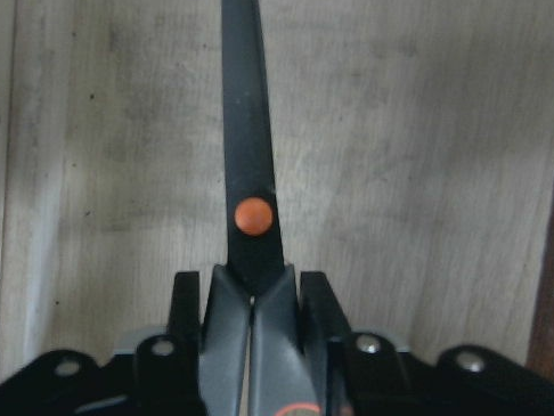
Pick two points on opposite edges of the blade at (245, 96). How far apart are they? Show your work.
Real size ≈ 1.1 cm
Edges: (223, 98), (266, 96)
Size in the image = √((266 − 223)² + (98 − 96)²) = 43 px
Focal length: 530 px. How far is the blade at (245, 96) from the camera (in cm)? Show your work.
Distance = focal length × real size ÷ size in the image = 530 × 1.1 ÷ 43 = 13.6 cm
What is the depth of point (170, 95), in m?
0.20
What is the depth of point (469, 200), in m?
0.21
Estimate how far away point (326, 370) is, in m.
0.12
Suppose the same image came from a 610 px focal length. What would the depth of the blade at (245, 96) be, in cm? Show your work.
Distance = focal length × real size ÷ size in the image = 610 × 1.1 ÷ 43 = 15.6 cm
